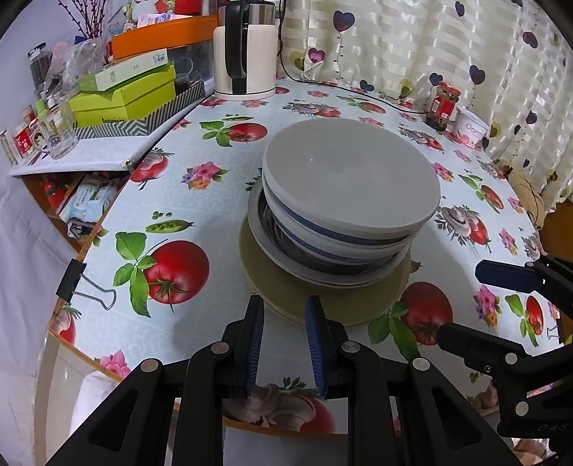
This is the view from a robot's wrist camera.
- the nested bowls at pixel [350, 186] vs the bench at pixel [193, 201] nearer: nested bowls
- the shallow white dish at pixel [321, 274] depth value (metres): 0.138
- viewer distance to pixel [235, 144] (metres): 0.322
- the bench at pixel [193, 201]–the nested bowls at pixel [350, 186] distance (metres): 0.190
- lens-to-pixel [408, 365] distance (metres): 0.064
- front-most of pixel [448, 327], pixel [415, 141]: pixel [448, 327]
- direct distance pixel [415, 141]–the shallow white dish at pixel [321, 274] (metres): 0.418
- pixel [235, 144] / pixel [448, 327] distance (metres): 0.331
